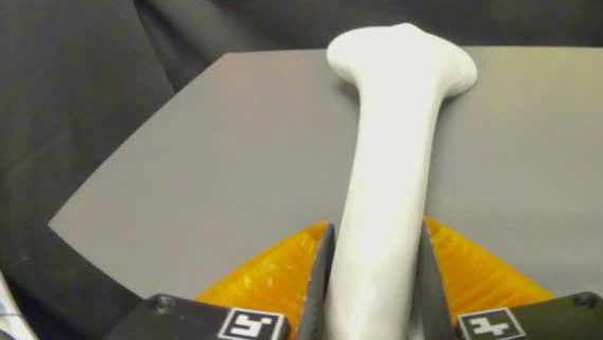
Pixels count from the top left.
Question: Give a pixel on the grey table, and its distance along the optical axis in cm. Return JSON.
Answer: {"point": [594, 161], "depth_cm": 14.1}

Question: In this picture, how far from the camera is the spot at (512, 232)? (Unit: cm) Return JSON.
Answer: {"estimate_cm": 13.6}

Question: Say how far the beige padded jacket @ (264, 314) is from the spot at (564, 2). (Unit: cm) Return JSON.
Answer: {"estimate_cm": null}

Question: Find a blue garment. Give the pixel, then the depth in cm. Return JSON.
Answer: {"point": null, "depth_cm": null}

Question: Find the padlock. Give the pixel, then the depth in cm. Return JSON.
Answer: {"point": null, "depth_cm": null}

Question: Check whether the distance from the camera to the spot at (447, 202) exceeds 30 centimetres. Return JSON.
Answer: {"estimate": false}

